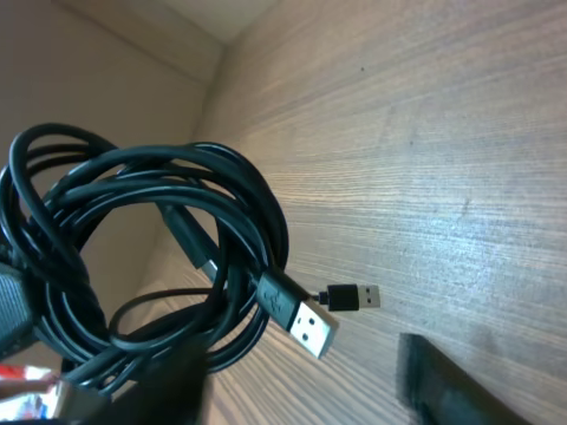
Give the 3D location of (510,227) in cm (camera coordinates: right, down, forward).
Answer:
(13.9, 0.9, 22.3)

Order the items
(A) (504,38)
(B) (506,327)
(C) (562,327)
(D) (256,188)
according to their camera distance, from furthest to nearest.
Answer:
(A) (504,38)
(B) (506,327)
(C) (562,327)
(D) (256,188)

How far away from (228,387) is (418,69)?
38.3 cm

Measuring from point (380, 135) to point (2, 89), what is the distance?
721 millimetres

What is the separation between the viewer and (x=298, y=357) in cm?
34.8

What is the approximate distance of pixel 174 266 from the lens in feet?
2.32

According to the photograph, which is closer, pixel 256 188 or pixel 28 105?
pixel 256 188

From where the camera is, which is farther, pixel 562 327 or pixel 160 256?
pixel 160 256

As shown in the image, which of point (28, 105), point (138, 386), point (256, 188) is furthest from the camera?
point (28, 105)

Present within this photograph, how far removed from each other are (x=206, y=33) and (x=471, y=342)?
889 mm

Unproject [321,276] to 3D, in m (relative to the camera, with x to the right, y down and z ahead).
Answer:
(0.037, 0.060, 0.357)

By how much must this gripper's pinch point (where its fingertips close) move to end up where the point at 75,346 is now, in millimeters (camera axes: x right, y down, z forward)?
(-76, 10, 38)

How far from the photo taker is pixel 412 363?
87 mm

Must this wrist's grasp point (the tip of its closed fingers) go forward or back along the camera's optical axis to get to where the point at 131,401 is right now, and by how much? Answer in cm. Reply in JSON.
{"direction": "back", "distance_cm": 3.1}

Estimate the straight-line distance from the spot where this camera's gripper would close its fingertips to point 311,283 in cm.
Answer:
27.6

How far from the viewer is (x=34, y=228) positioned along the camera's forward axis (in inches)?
5.18

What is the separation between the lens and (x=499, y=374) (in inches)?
8.00

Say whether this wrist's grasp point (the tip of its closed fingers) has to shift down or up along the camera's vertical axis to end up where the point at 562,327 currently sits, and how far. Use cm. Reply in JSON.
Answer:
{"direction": "down", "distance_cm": 2.5}

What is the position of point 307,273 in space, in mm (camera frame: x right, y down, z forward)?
(25, 60, 376)

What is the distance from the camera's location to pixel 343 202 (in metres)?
0.36

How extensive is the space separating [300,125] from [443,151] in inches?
9.16

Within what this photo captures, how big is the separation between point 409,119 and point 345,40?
0.19 metres

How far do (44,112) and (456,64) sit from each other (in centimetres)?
75.3

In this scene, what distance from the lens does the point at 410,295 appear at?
0.881ft

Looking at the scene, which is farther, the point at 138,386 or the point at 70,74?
the point at 70,74

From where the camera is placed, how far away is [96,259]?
2.671 feet

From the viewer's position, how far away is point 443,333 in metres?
0.24
